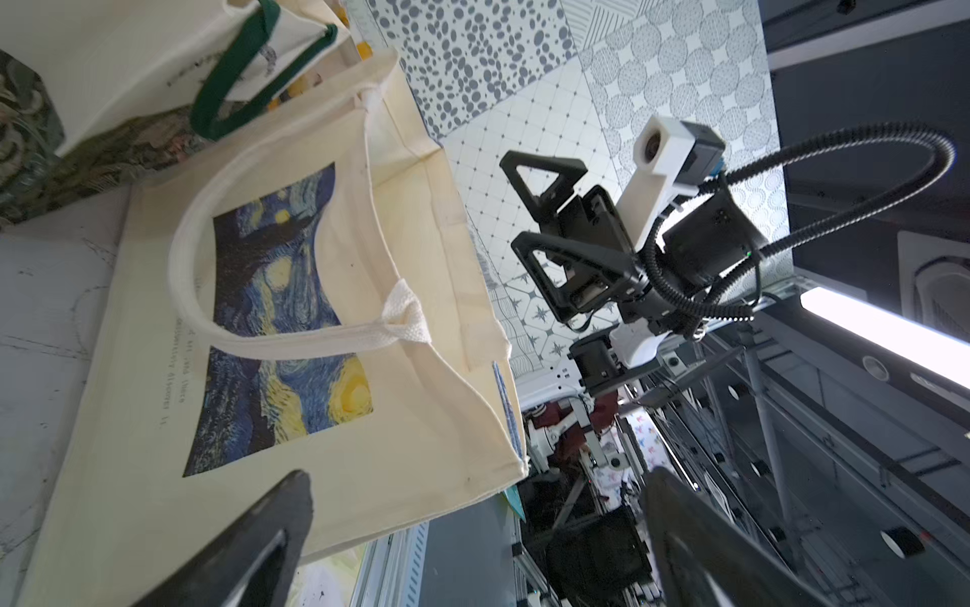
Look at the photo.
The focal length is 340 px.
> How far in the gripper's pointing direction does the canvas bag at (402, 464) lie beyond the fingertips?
about 71 mm
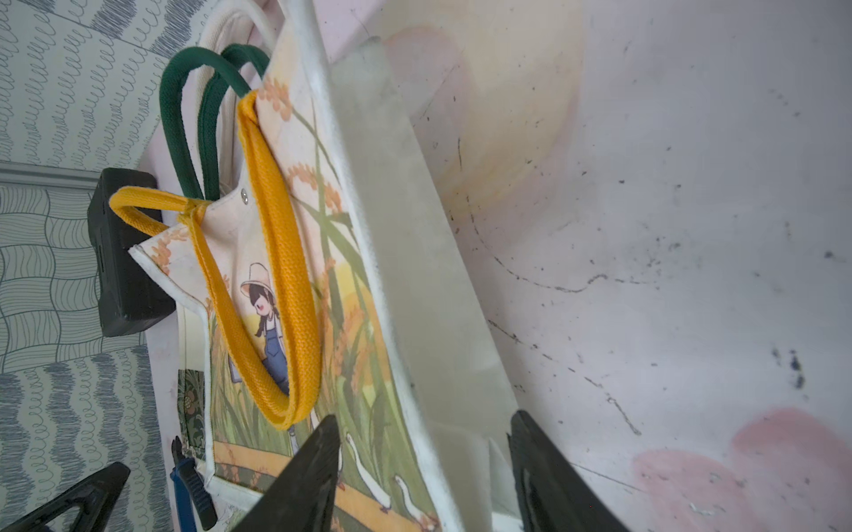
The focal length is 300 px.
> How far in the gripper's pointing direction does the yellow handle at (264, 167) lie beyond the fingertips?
about 97 mm
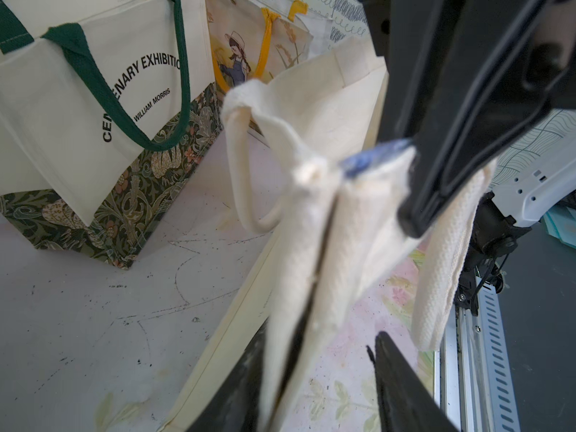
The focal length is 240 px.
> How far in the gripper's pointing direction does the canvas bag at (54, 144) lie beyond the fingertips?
about 150 mm
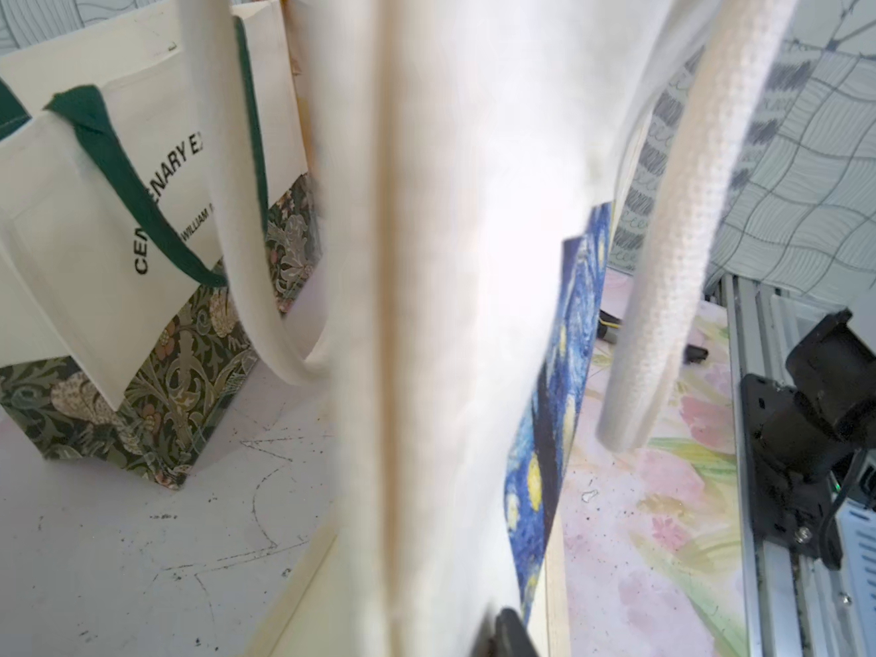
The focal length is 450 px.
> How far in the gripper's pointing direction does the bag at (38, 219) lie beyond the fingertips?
about 174 mm
